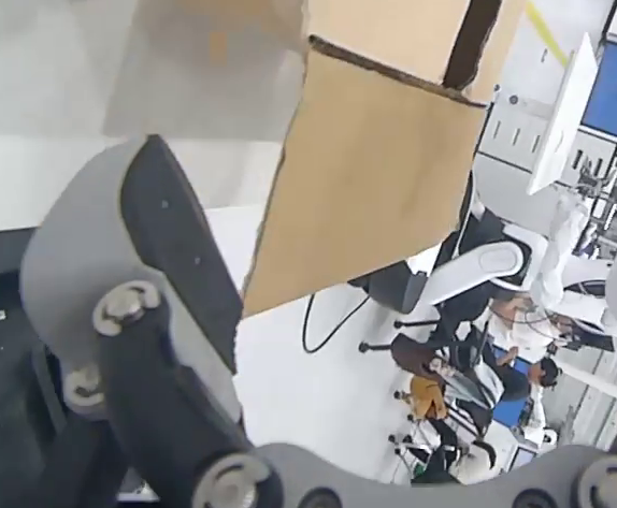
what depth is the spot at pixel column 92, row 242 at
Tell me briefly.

Depth: 9.6 cm.

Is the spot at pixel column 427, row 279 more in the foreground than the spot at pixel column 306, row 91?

Nope

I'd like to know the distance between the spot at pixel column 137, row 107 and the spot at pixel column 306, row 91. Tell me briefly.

18.8 cm

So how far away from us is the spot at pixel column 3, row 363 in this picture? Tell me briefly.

Depth: 80.8 cm.

